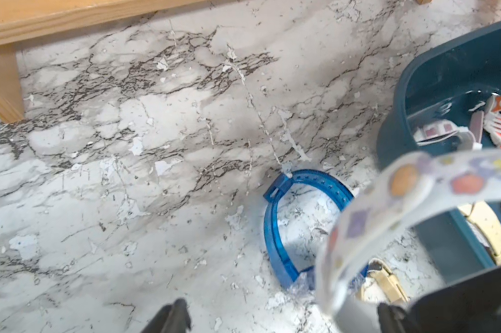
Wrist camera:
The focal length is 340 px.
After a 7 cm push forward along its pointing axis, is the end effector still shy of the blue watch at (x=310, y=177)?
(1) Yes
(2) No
1
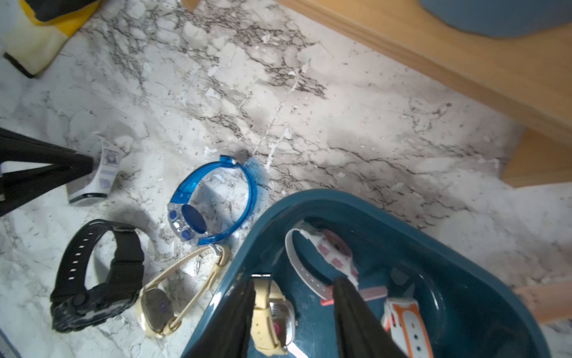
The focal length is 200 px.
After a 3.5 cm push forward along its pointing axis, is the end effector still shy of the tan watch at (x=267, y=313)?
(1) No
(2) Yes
1
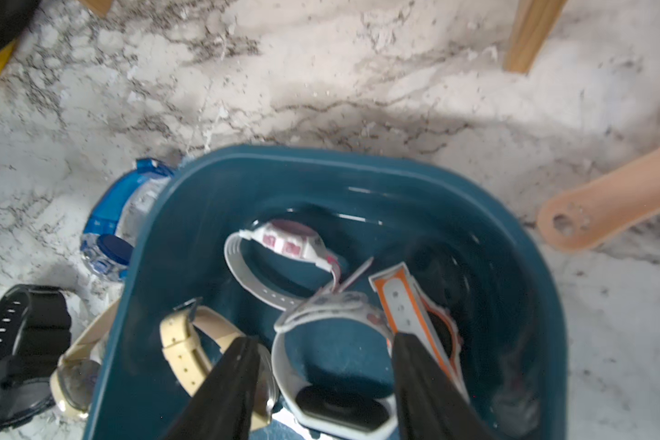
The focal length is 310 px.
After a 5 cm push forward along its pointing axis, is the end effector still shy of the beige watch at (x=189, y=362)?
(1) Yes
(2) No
2
